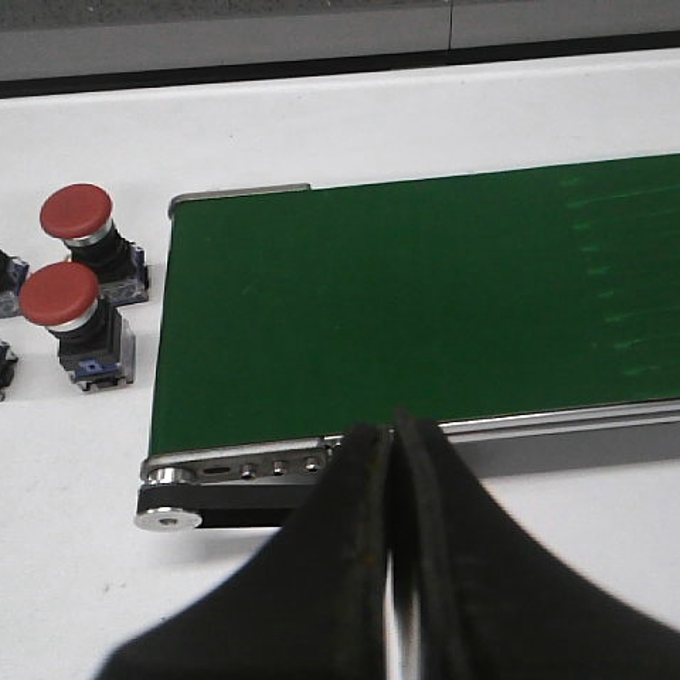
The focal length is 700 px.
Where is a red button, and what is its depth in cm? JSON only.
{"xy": [77, 211], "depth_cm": 37.8}
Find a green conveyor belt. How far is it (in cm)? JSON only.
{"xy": [665, 276], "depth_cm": 35.0}
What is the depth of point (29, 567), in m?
0.349
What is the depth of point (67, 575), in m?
0.347
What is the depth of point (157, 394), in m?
0.323
